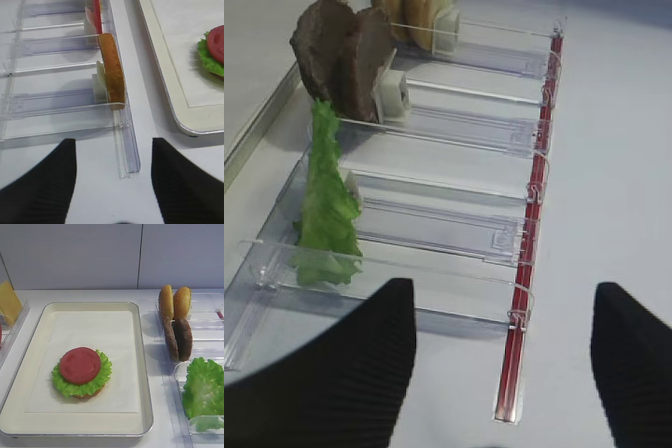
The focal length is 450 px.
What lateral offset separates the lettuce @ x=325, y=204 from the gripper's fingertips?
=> Just about 104 millimeters to the left.
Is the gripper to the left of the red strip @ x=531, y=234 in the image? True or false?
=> true
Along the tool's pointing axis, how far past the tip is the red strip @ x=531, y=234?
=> Something like 208 millimeters.
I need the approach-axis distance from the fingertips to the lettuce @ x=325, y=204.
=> Approx. 139 millimeters.
